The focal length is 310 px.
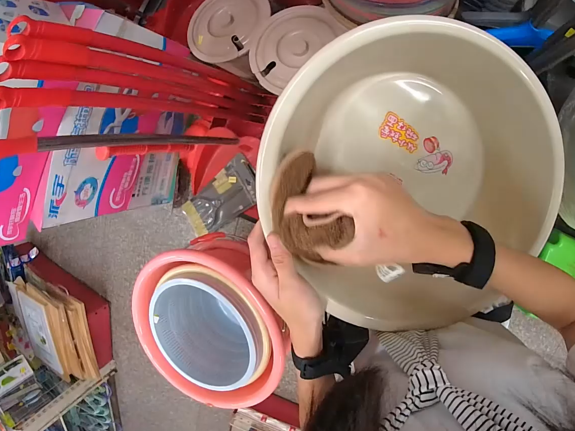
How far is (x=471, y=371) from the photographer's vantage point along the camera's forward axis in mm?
194

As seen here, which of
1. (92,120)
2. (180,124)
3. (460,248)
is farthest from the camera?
(180,124)

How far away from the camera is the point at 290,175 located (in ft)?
0.927

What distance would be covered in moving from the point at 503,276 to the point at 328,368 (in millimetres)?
204

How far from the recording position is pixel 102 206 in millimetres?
675

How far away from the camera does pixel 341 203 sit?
246 mm

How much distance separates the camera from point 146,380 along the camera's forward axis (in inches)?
46.30

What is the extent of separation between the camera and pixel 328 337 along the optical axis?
0.347 m

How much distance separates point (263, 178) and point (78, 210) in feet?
1.893

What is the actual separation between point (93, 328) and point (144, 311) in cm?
75.9

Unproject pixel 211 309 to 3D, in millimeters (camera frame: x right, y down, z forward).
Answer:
(-195, 235, 743)

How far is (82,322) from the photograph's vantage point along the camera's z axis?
0.955 metres

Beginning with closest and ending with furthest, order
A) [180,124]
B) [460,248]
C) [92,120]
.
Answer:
[460,248], [92,120], [180,124]

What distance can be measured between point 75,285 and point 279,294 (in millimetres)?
1358

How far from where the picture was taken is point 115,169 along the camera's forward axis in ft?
2.140

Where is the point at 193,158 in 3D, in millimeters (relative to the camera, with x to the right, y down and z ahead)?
(-281, -173, 886)

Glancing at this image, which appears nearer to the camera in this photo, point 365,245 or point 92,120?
point 365,245

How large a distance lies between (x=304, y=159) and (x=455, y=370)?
236mm

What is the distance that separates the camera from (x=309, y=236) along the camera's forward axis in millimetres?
258

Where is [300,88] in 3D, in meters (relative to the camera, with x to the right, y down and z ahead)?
(0.010, -0.110, 0.252)

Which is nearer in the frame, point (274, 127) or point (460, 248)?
point (460, 248)

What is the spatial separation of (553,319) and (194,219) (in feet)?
3.069

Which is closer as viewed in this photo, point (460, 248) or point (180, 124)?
point (460, 248)
